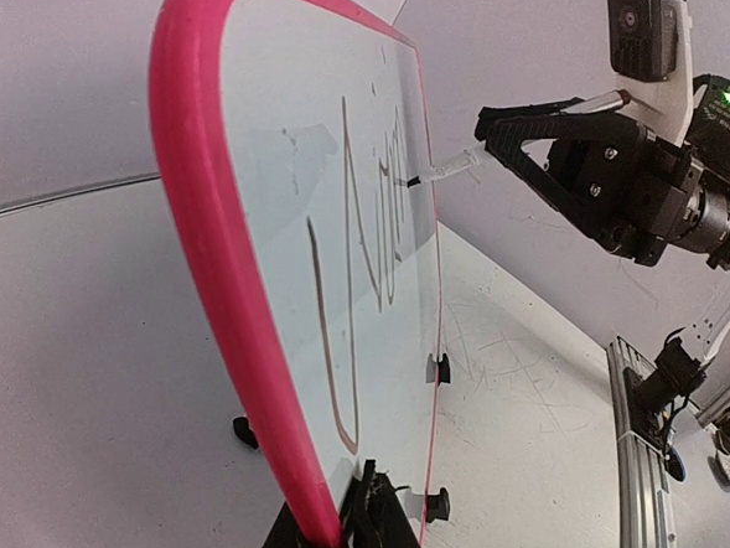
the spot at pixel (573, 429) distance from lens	478 mm
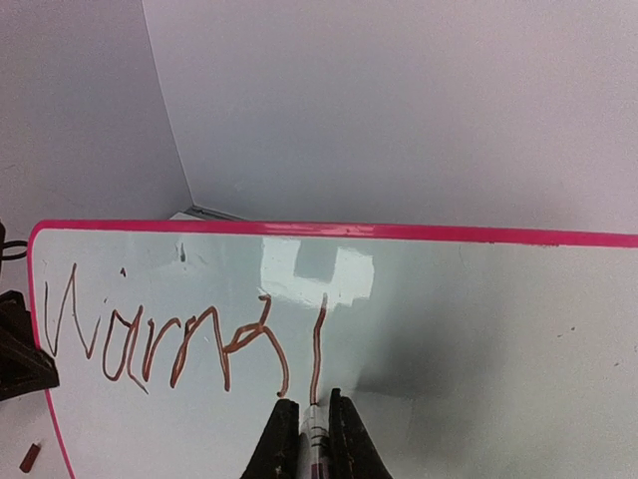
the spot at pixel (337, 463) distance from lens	66 mm
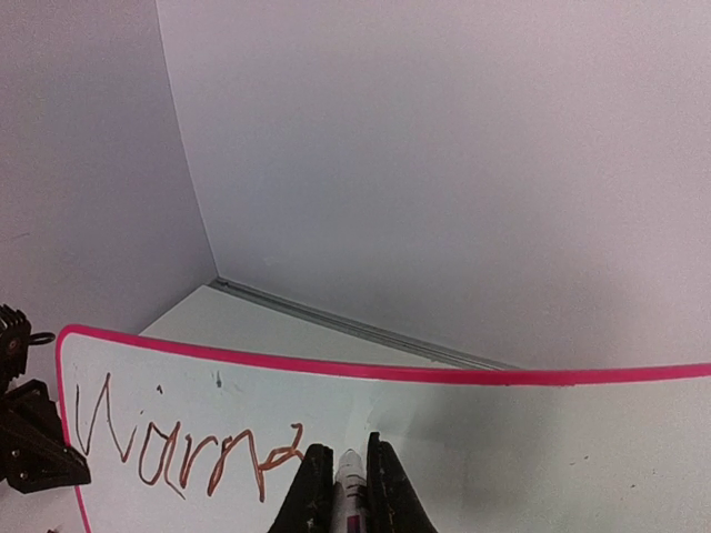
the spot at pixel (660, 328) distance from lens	351 mm
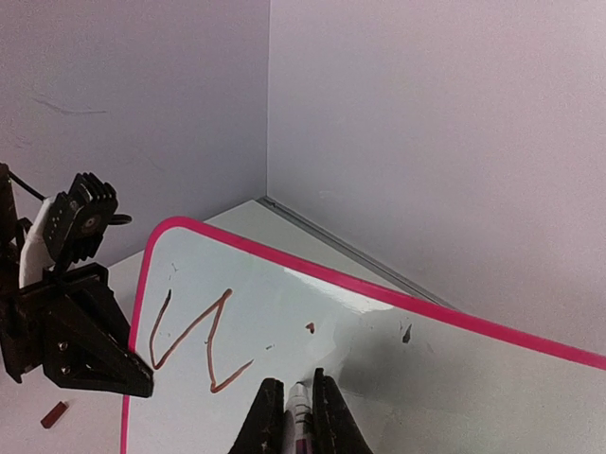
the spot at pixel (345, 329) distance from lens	134 mm
